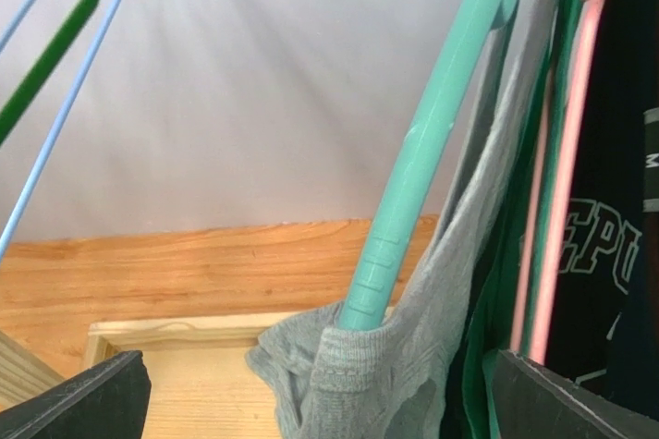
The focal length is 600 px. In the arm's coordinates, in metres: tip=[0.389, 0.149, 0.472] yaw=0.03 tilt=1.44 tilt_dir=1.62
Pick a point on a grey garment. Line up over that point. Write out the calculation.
Grey garment: at (359, 381)
Spot straight below the gripper: (324, 381)
Gap right in the image ≈ 0.009 m
Gap up in the image ≈ 0.001 m
Image right, in the arm's axes = (cos(yaw), sin(yaw)) = (cos(0.03), sin(0.03)) = (1.000, 0.030)
Image up, in the arm's axes = (-sin(yaw), cos(yaw)) = (-0.030, 1.000)
Move = gap right × image right + gap up × image up = 0.009 × (1.000, 0.030) + 0.001 × (-0.030, 1.000) = (0.009, 0.001) m
Target = tip + move = (0.389, 0.149) + (0.009, 0.001) = (0.398, 0.150) m
Distance to move = √(0.009² + 0.001²) = 0.009 m
Lined up already (within 0.02 m)? 0.009 < 0.02, so yes
